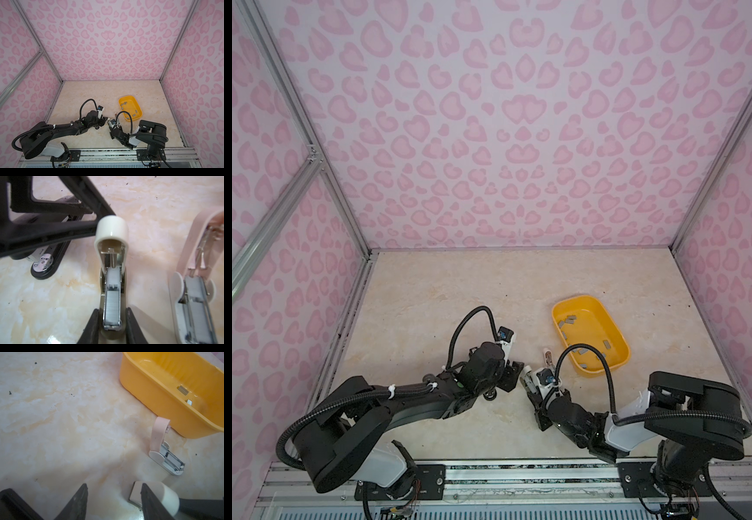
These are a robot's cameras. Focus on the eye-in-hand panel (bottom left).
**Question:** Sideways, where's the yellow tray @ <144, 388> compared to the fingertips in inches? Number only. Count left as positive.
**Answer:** -2.4

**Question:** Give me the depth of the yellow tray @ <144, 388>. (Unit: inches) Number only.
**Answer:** 7.3

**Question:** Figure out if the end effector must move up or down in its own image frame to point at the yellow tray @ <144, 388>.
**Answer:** up

